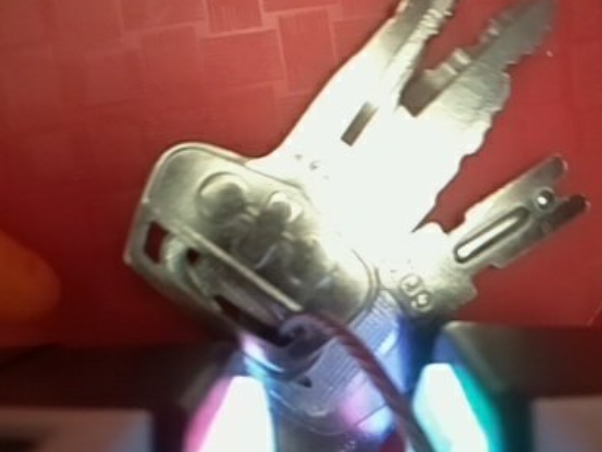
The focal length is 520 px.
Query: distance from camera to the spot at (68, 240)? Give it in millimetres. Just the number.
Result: 63
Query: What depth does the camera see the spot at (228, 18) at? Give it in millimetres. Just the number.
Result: 62
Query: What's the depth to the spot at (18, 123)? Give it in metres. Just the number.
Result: 0.059
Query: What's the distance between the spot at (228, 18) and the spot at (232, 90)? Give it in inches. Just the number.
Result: 0.3
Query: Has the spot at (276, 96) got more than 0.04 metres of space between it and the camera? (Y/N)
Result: Y
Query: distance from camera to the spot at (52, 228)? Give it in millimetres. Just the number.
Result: 63
